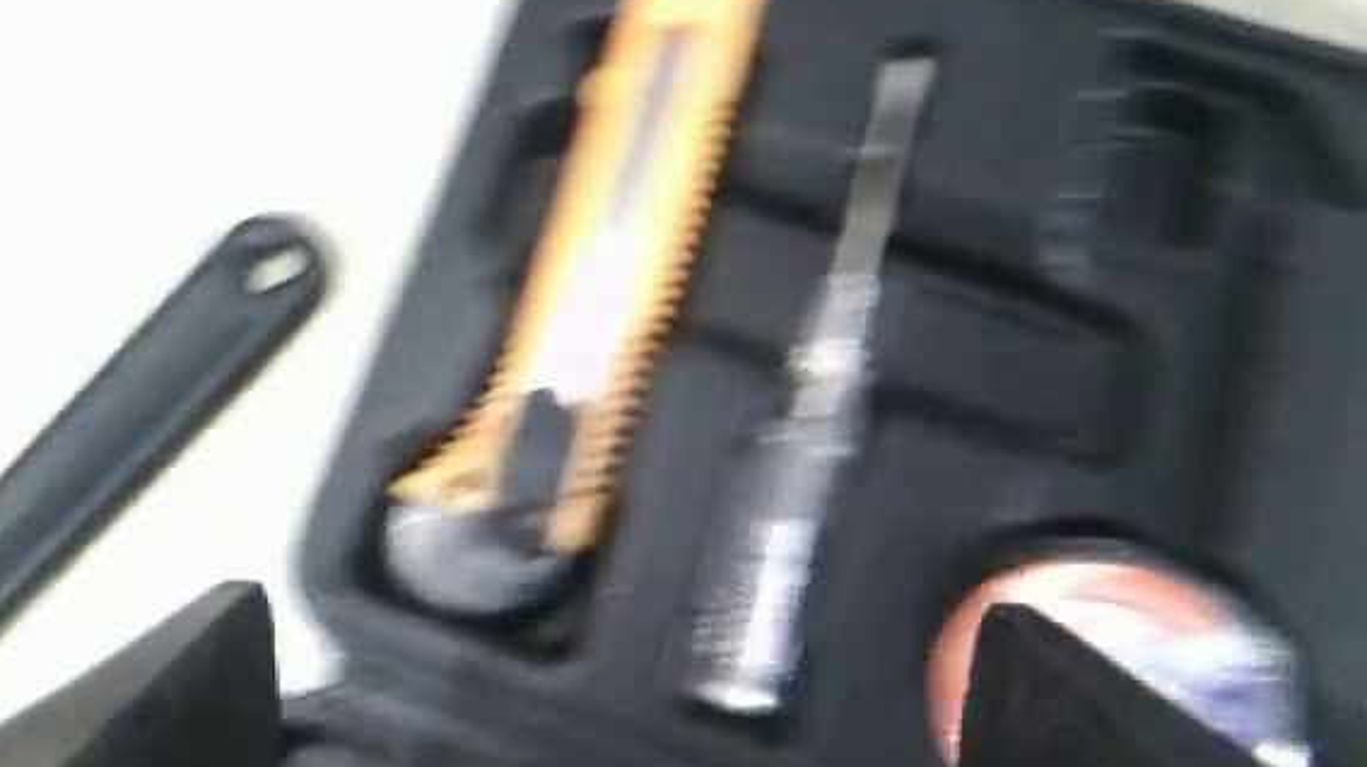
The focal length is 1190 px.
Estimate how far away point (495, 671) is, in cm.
20.0
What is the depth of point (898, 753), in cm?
20.1
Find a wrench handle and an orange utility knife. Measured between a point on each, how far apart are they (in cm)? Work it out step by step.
Wrench handle: pixel (90, 466), depth ~ 23.3 cm
Orange utility knife: pixel (596, 261), depth ~ 23.3 cm
Difference across the image ~ 10.7 cm
Depth difference = 23.3 - 23.3 = 0.0 cm
Total distance = sqrt(difference across the image**2 + depth difference**2) = sqrt(10.7**2 + 0.0**2) = 10.7 cm
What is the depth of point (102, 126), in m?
0.265
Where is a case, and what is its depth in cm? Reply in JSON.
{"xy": [1175, 285], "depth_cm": 23.7}
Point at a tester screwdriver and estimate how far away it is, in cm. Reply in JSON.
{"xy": [801, 430], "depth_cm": 22.0}
